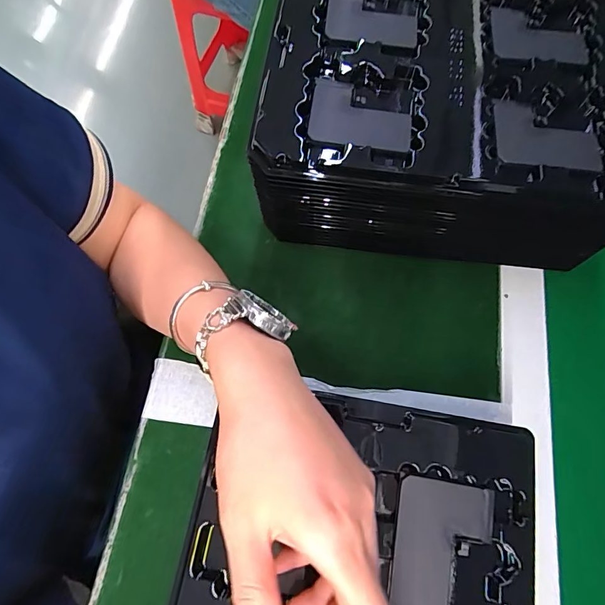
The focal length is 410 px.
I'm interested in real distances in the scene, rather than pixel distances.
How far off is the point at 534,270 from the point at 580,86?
0.157 metres

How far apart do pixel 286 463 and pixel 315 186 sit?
0.196 metres

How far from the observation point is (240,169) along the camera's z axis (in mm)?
404

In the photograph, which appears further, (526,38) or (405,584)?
(526,38)

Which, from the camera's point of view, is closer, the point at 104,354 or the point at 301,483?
the point at 301,483

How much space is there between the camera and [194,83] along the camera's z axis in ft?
3.748

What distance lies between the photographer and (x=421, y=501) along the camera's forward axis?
265 millimetres

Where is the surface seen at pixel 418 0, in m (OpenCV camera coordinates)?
(0.102, -0.265, 0.341)

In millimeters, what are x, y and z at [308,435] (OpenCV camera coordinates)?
(4, 68, 213)

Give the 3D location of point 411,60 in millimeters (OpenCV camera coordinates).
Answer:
(86, -189, 305)

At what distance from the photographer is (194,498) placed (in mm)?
330

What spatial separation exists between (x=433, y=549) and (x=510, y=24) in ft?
1.326

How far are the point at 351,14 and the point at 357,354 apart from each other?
289mm

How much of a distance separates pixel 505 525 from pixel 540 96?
310 mm

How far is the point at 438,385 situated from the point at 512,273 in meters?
0.130

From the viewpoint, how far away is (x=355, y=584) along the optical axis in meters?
0.181

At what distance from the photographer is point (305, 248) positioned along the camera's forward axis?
0.393 meters

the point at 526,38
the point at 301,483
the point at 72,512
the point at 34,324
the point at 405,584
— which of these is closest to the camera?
the point at 301,483

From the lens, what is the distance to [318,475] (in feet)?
0.645

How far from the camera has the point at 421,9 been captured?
0.329 meters

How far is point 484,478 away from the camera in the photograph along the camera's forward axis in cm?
26.1

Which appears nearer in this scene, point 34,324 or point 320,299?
point 34,324

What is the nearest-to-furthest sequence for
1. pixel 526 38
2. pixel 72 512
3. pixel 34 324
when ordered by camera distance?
1. pixel 34 324
2. pixel 72 512
3. pixel 526 38
